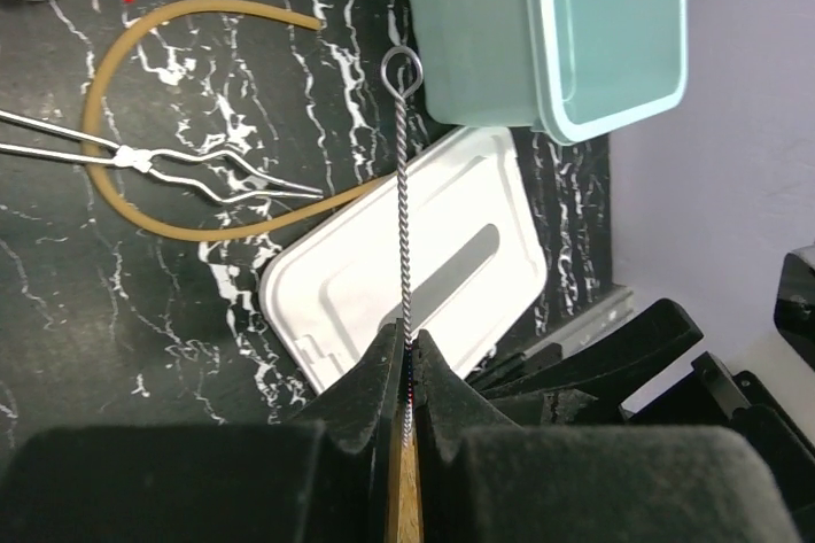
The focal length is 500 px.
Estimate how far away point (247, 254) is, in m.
0.345
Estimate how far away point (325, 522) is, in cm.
3.9
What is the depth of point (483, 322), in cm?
49.9
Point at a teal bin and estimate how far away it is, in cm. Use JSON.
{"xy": [552, 61], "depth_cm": 31.1}
